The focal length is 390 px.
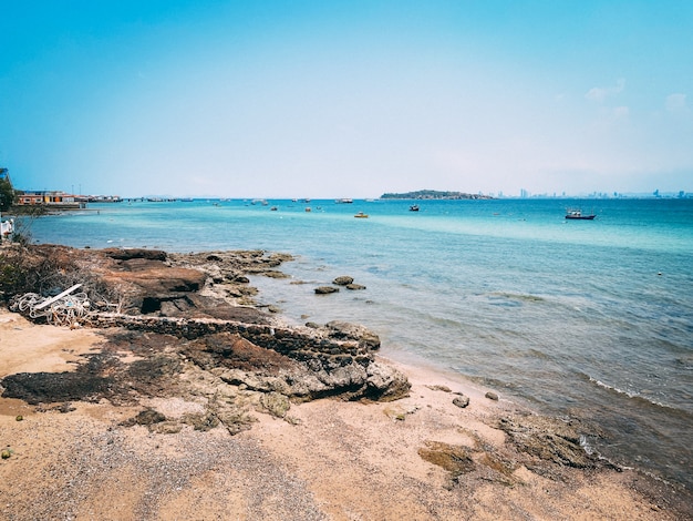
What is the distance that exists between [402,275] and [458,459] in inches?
926

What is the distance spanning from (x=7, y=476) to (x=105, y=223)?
267 ft

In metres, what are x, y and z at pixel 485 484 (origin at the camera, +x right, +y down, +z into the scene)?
(2.92, 4.71, 8.17)

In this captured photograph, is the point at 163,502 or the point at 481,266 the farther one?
the point at 481,266

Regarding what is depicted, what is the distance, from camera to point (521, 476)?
8625mm

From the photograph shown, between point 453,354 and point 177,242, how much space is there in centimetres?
4549

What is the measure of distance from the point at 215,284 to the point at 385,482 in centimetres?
1950

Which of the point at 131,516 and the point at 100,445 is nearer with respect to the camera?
the point at 131,516

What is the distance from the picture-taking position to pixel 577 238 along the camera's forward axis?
57594 millimetres

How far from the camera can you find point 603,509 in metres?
7.83

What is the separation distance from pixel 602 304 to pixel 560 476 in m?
18.0

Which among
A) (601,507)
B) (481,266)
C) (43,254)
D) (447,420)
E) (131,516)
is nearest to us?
(131,516)

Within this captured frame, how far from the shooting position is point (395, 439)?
962 centimetres

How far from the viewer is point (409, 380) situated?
43.3 ft

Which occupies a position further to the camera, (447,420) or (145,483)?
(447,420)

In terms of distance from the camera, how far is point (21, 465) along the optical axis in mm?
7363

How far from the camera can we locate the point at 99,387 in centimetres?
1023

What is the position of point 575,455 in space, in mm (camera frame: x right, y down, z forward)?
(5593, 4754, 9508)

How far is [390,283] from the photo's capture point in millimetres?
29391

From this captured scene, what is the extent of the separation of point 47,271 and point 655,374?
80.6 feet

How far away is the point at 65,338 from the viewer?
13117 mm

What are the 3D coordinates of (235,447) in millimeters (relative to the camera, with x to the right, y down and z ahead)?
(-2474, 4148, 8641)

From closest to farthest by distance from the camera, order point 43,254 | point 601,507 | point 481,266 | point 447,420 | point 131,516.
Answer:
point 131,516 < point 601,507 < point 447,420 < point 43,254 < point 481,266
